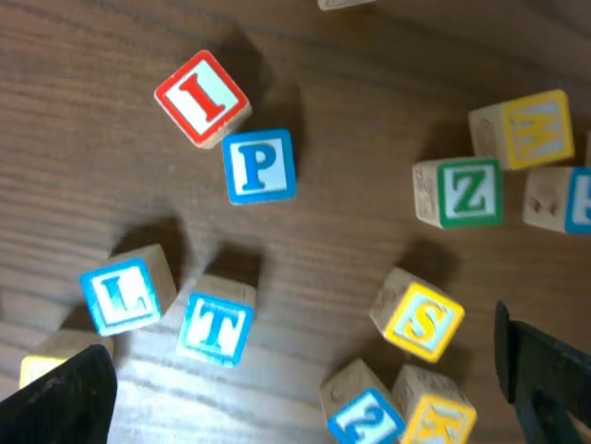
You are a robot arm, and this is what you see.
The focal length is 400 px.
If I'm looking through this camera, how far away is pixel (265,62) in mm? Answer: 197mm
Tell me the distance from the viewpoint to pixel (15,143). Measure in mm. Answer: 194mm
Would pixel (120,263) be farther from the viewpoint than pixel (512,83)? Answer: No
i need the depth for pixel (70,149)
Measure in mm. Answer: 196mm
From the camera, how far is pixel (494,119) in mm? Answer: 185mm
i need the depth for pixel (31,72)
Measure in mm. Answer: 189mm
